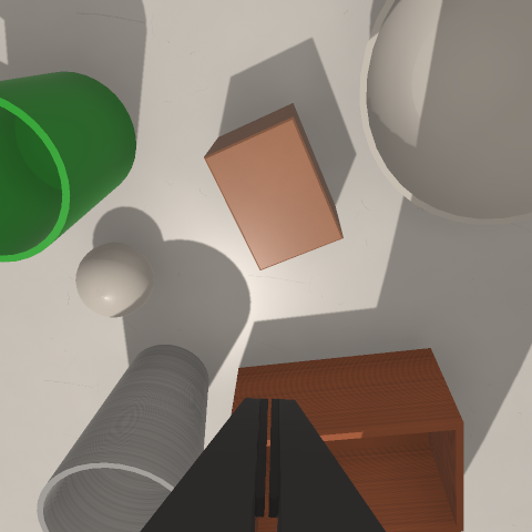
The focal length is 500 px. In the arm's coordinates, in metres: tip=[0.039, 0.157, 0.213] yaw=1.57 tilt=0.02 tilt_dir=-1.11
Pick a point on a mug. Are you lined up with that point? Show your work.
Mug: at (7, 166)
Going straight down, the gripper lands at: (279, 236)
Offset right in the image ≈ -0.144 m
Offset up in the image ≈ 0.022 m
Image right, in the arm's axes = (cos(yaw), sin(yaw)) = (cos(1.57), sin(1.57)) = (0.001, 1.000)
Image up, in the arm's axes = (-sin(yaw), cos(yaw)) = (-1.000, 0.001)
Move = offset right * image right + offset up * image up = -0.144 * (0.001, 1.000) + 0.022 * (-1.000, 0.001) = (-0.022, -0.144) m
Target = tip + move = (0.039, 0.157) + (-0.022, -0.144) = (0.017, 0.013) m
Length of the move = sqrt((-0.022)^2 + (-0.144)^2) = 0.146 m
Lined up (within 0.02 m)? 0.146 >= 0.02, so no
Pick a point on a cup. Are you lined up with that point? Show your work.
Cup: at (133, 439)
Going straight down, the gripper lands at: (279, 236)
Offset right in the image ≈ -0.066 m
Offset up in the image ≈ -0.090 m
Image right, in the arm's axes = (cos(yaw), sin(yaw)) = (cos(1.57), sin(1.57)) = (0.001, 1.000)
Image up, in the arm's axes = (-sin(yaw), cos(yaw)) = (-1.000, 0.001)
Move = offset right * image right + offset up * image up = -0.066 * (0.001, 1.000) + (-0.090) * (-1.000, 0.001) = (0.090, -0.066) m
Target = tip + move = (0.039, 0.157) + (0.090, -0.066) = (0.129, 0.091) m
Length of the move = sqrt(0.090^2 + (-0.066)^2) = 0.112 m
Lined up (within 0.02 m)? 0.112 >= 0.02, so no
